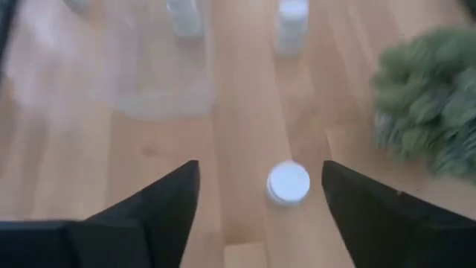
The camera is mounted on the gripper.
> The green spiky plant at (424, 80) sits on which side of the fingers, left or right?
right
> How much further along its pointing direction must the tool tip go to reach the level of the green spiky plant at (424, 80) in inches?
~4.2 inches
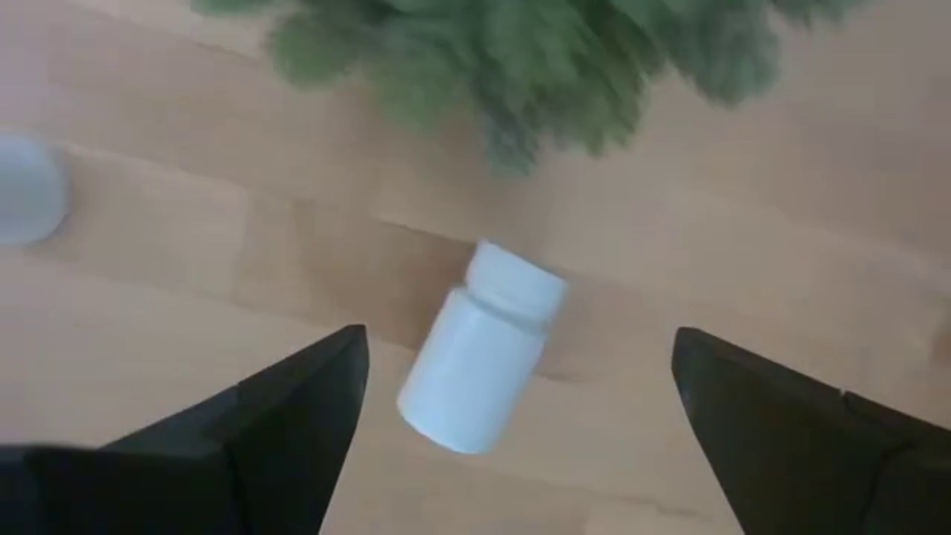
> How much further along its pointing direction must the tool tip go to reach the level of the bottle at (483, 347) in inches?
~1.9 inches
